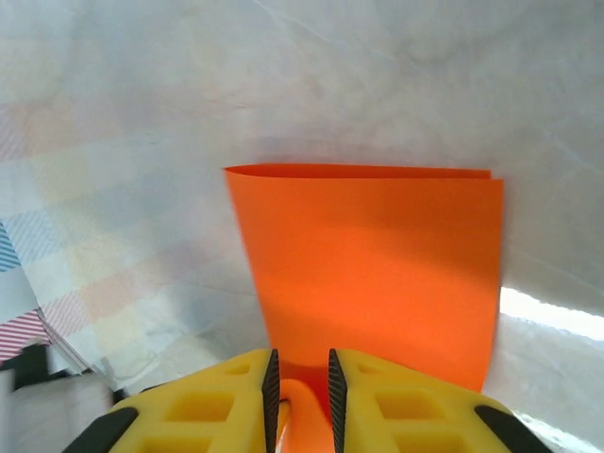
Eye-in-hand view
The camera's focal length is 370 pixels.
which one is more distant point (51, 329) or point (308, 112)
Point (51, 329)
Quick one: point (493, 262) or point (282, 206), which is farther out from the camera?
Point (282, 206)
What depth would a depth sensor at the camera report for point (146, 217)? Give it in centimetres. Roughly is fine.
22 cm
